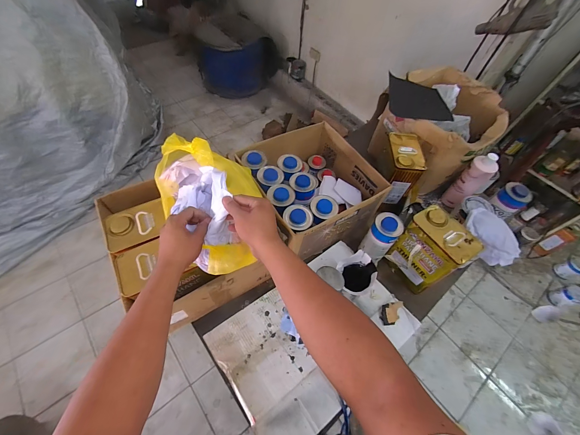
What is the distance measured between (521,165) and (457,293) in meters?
0.816

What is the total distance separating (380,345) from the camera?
308mm

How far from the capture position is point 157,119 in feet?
6.332

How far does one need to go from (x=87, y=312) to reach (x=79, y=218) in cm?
58.5

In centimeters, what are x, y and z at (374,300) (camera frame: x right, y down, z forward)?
(26.5, 26.1, 81.0)

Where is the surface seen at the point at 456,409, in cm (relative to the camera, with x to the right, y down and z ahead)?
(84.1, 96.9, 130.5)

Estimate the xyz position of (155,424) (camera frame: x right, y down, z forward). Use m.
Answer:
(-0.583, 0.898, 1.120)

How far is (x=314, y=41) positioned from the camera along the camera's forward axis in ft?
6.826

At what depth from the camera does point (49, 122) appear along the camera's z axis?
1.335 meters

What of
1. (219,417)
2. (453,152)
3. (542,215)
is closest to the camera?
(453,152)

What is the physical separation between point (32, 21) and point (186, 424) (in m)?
1.906

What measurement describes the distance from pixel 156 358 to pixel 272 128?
1.958 m

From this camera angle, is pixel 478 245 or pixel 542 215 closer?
pixel 478 245

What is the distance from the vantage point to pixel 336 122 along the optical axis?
2.120 meters

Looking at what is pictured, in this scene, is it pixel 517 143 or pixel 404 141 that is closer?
pixel 404 141

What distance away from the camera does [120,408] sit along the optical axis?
0.293 meters

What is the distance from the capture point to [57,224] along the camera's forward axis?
4.954ft

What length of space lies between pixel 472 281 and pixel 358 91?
4.983 feet

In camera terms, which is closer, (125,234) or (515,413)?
(125,234)

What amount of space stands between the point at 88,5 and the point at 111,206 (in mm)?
1394

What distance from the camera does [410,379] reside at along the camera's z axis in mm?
287

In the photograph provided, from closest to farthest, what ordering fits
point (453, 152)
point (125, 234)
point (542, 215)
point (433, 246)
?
1. point (125, 234)
2. point (433, 246)
3. point (453, 152)
4. point (542, 215)

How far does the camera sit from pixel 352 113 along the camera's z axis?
205.4 centimetres
